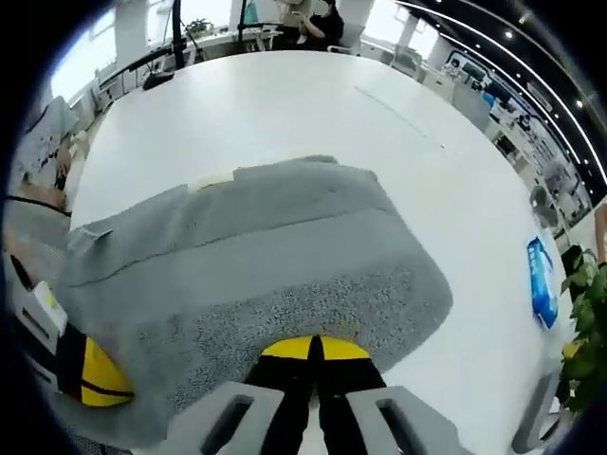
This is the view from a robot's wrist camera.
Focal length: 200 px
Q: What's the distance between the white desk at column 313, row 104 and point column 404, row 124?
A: 6.6 inches
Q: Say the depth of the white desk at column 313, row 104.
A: 10.0 inches
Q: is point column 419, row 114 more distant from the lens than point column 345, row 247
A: yes
